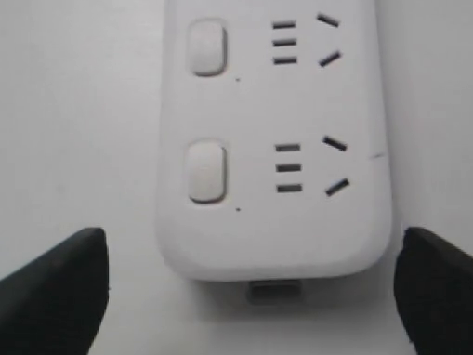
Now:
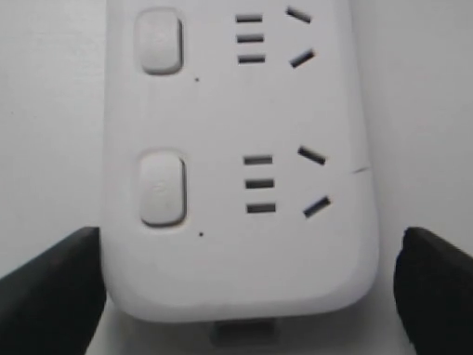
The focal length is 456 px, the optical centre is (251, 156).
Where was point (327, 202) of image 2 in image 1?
[347, 183]
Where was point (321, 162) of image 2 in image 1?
[343, 149]
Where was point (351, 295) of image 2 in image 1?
[365, 263]
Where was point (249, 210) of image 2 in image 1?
[279, 190]
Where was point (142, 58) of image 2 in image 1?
[192, 62]
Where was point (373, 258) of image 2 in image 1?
[385, 233]
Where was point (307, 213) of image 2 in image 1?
[328, 192]
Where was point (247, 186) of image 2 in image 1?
[278, 169]
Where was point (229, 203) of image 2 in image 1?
[263, 184]
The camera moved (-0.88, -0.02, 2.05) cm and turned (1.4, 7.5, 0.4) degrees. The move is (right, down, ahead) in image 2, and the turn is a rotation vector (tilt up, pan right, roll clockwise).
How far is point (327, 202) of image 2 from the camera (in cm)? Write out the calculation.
Match in image 1: (347, 183)
Lens distortion: small
With the camera's turn undone = (347, 183) rotated by (-1.4, -7.5, -0.4) degrees = (286, 193)
Parallax in x = 286 - 327 = -41 px
Pixels from centre = 286 - 251 = 35 px
Depth = (focal length * move right - pixels from centre * move ahead) / parallax = (456 * (-0.88) - 35 * 2.05) / (-41) = (-401.28 - 71.75) / (-41) = -473.03 / (-41) = 11.5 cm
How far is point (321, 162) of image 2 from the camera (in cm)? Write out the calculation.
Match in image 1: (343, 149)
Lens distortion: small
With the camera's turn undone = (343, 149) rotated by (-1.4, -7.5, -0.4) degrees = (282, 160)
Parallax in x = 282 - 321 = -39 px
Pixels from centre = 282 - 251 = 31 px
Depth = (focal length * move right - pixels from centre * move ahead) / parallax = (456 * (-0.88) - 31 * 2.05) / (-39) = (-401.28 - 63.55) / (-39) = -464.83 / (-39) = 11.9 cm
